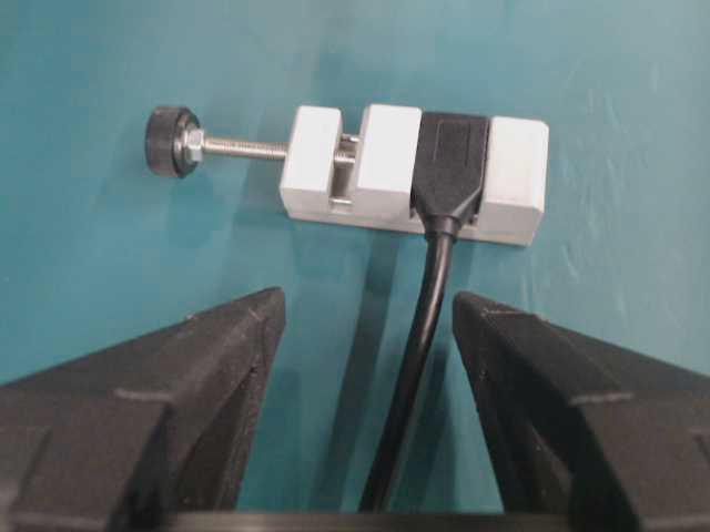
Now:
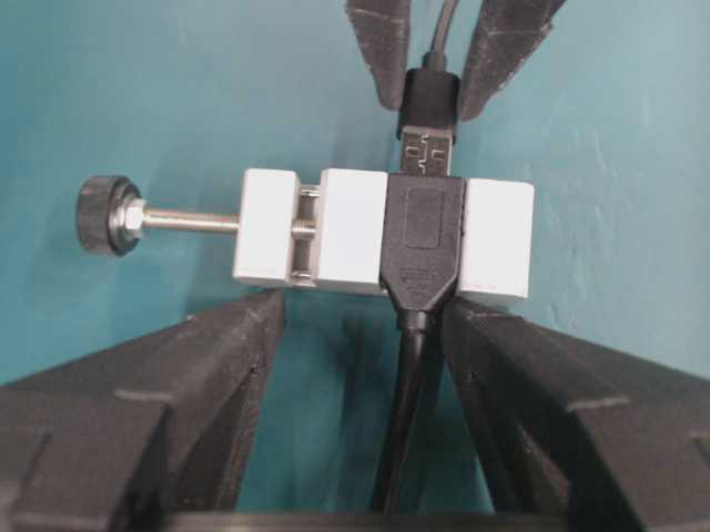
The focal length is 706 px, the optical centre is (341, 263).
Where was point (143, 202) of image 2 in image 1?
[203, 132]
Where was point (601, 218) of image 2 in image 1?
[612, 171]
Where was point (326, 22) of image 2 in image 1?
out of view
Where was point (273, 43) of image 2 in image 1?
out of view
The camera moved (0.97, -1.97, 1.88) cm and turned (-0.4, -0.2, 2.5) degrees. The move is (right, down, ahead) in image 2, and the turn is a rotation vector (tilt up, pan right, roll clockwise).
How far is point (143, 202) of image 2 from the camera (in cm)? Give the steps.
In image 1: (203, 132)
Lens distortion: small
Without the rotation = (203, 132) rotated by (0.4, 0.2, -2.5) degrees = (200, 133)
Disparity in y = 133 - 202 = -69 px
Pixels from centre = 133 - 263 = -130 px
Depth = (focal length · move down - pixels from centre · move ahead) / disparity = (706 · (-1.97) - (-130) · 1.88) / (-69) = (-1390.82 - (-244.4)) / (-69) = -1146.42 / (-69) = 16.6 cm
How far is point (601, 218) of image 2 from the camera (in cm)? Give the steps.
In image 1: (612, 171)
Lens distortion: small
Without the rotation = (612, 171) rotated by (0.4, 0.2, -2.5) degrees = (611, 154)
Disparity in y = 154 - 218 = -64 px
Pixels from centre = 154 - 263 = -109 px
Depth = (focal length · move down - pixels from centre · move ahead) / disparity = (706 · (-1.97) - (-109) · 1.88) / (-64) = (-1390.82 - (-204.92)) / (-64) = -1185.9 / (-64) = 18.5 cm
